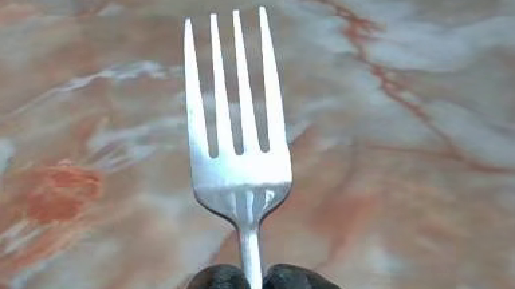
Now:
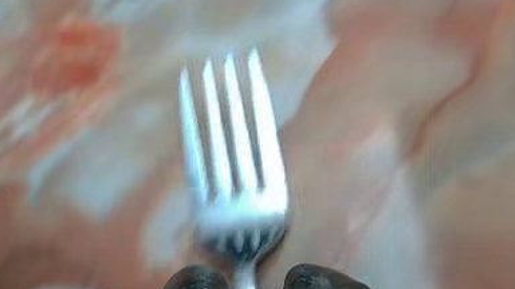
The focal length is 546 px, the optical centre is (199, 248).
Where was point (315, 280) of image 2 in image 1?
on the gripper
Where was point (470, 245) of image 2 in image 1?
out of view
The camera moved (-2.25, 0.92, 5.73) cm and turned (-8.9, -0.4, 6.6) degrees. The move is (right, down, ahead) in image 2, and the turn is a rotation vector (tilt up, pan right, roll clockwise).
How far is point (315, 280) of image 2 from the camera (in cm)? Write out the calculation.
Match in image 1: it moves with the camera, so can't triangulate
Depth by eye ≈ 9.4 cm
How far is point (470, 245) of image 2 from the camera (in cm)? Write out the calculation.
Match in image 1: out of view, so can't triangulate
Depth by eye ≈ 11.1 cm
